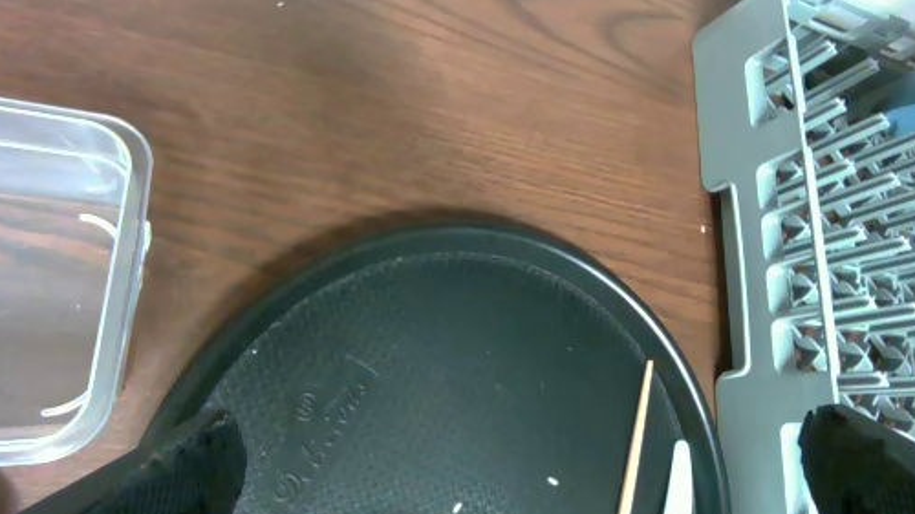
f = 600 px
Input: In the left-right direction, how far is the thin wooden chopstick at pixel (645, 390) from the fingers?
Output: right by 84 millimeters
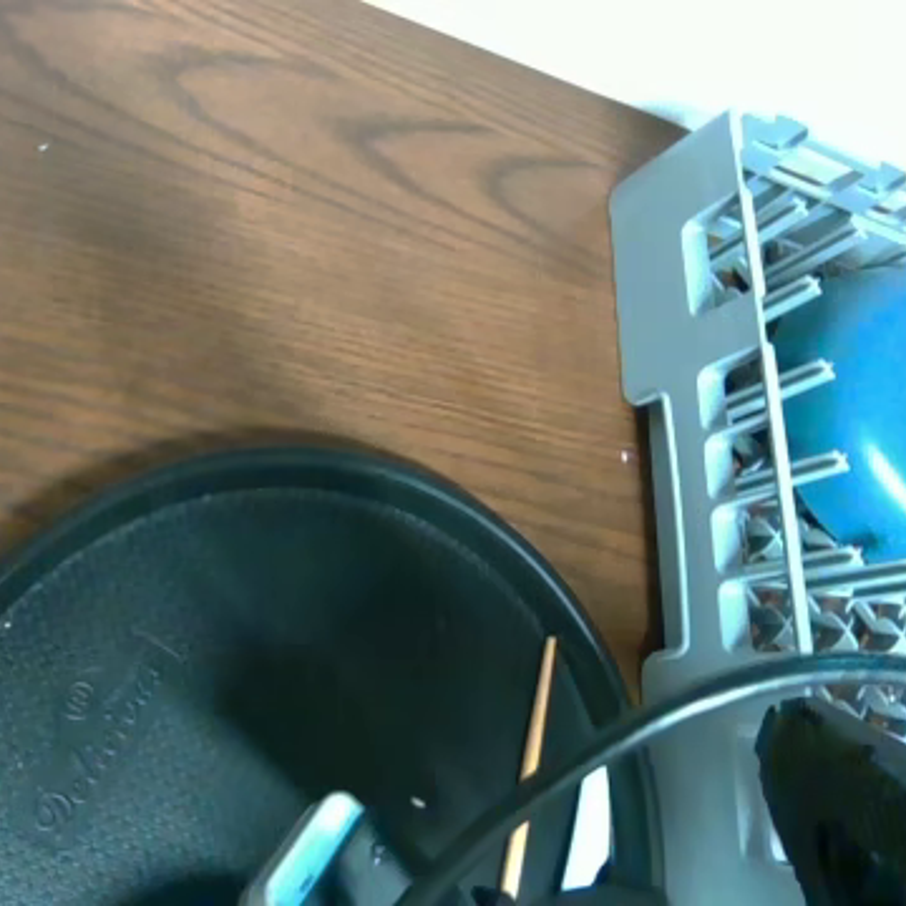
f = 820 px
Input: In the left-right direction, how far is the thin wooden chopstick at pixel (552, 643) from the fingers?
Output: right by 89 millimeters
